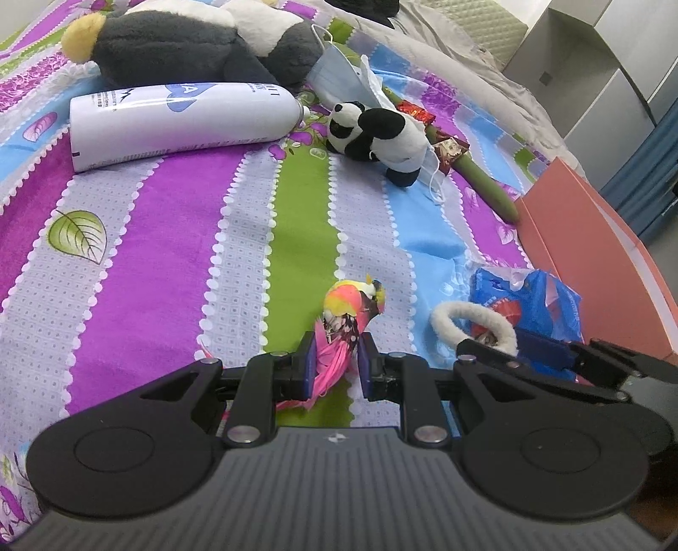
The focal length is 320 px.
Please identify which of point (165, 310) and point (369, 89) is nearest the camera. Point (165, 310).
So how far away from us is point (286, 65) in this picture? 30.4 centimetres.
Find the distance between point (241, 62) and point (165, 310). 26.9 centimetres.
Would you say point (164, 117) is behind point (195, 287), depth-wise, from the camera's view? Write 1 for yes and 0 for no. 1
